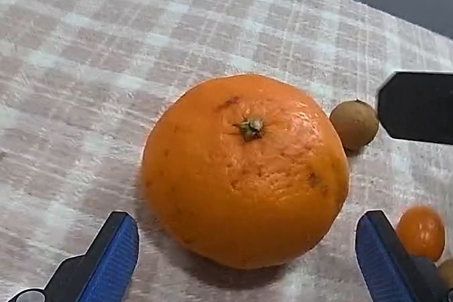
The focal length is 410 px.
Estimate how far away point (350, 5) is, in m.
0.297
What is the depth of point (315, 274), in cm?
15.0
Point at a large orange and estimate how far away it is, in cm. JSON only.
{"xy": [246, 170], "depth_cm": 11.8}
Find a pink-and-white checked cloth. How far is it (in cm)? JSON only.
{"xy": [3, 95], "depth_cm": 16.9}
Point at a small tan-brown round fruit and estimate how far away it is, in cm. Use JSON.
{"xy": [353, 124], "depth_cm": 19.0}
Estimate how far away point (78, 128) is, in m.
0.169
